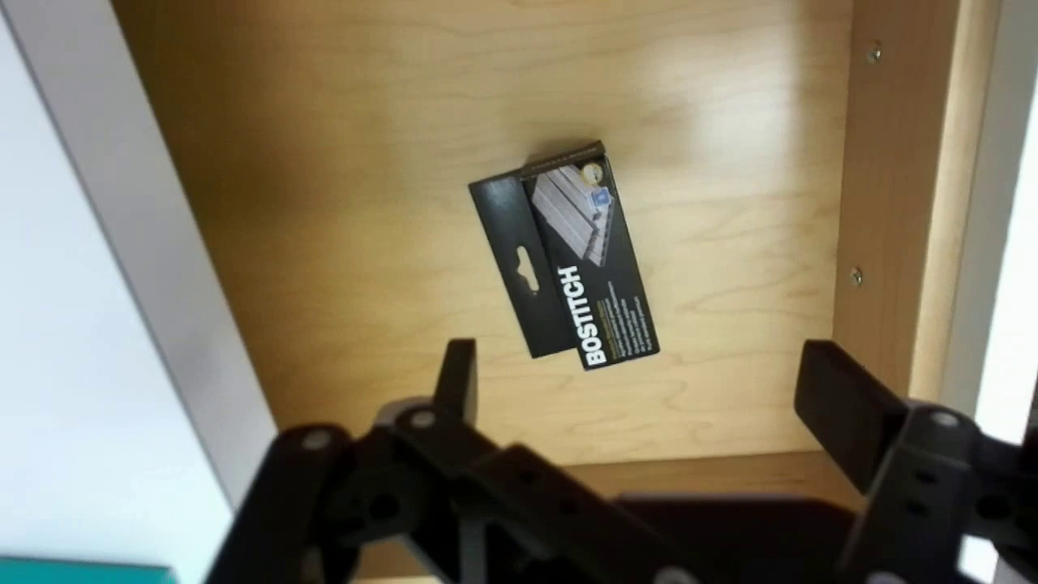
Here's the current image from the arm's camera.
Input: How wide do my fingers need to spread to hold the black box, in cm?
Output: 7.0 cm.
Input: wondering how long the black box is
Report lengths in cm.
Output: 11.7 cm.
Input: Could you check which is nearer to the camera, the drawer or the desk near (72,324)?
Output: The desk.
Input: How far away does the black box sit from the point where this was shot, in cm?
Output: 30.5 cm.
